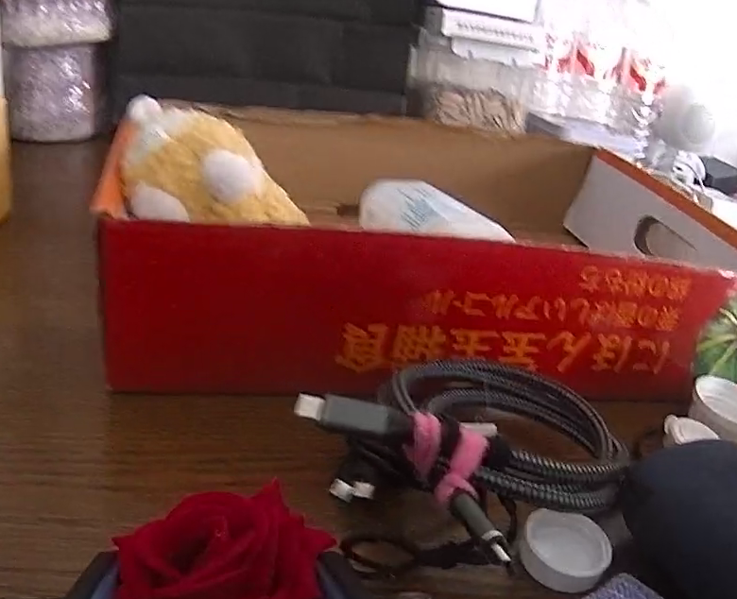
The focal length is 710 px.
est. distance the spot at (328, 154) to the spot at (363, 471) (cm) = 28.7
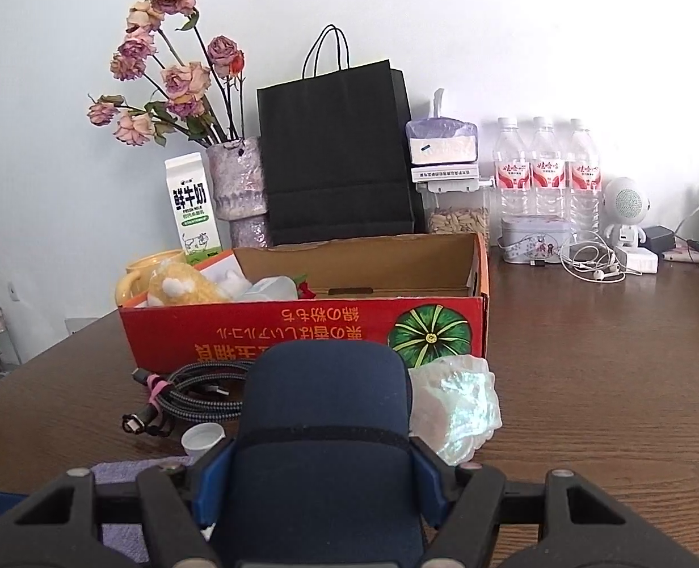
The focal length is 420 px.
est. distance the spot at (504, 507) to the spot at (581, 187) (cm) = 67.1
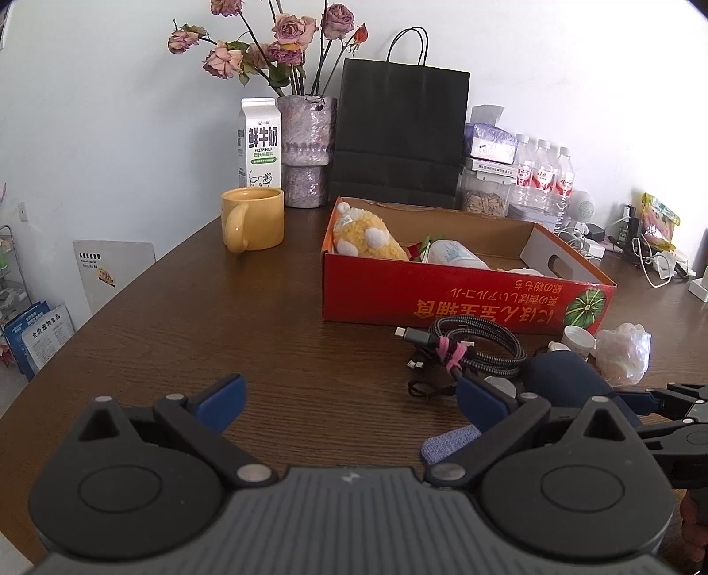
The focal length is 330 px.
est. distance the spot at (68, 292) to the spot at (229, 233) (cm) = 120.2
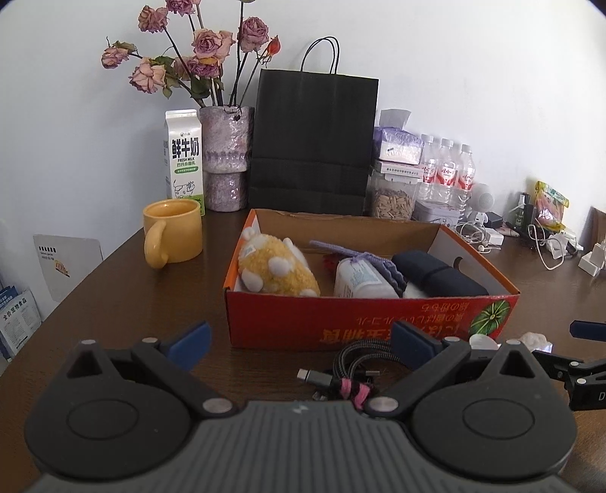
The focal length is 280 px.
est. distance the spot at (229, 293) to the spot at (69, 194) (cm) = 90.5
